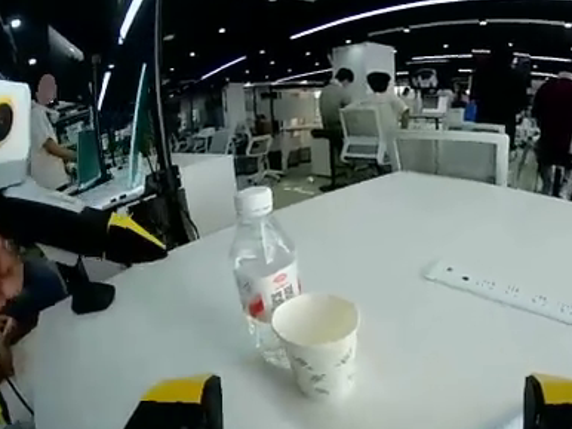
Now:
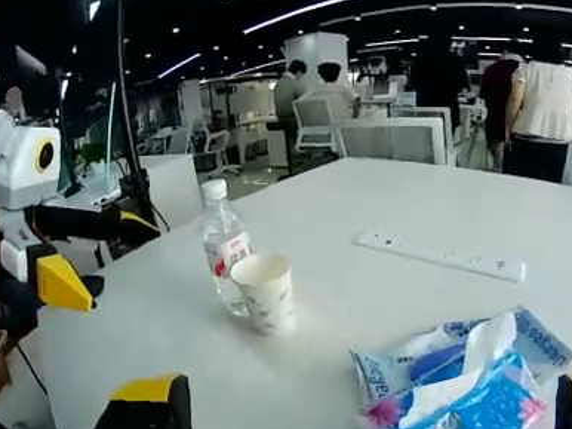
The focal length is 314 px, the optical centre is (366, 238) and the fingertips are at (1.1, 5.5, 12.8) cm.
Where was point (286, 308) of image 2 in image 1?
[346, 371]
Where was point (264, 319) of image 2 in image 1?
[315, 385]
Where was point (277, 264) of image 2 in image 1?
[340, 318]
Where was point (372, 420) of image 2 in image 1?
out of view
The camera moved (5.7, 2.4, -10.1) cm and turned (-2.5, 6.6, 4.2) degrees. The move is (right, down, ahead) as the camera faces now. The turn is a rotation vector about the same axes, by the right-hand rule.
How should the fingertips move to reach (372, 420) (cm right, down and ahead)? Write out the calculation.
Same point in image 1: out of view, so can't triangulate
Depth ≈ 21.1 cm
Right of the camera ≈ 0.5 cm
Down from the camera ≈ 13.9 cm
Offset = (right, down, depth) - fingertips = (0.5, 13.9, 21.1) - (1.1, 5.5, 12.8) = (-0.6, 8.4, 8.3) cm
Between the fingers? no
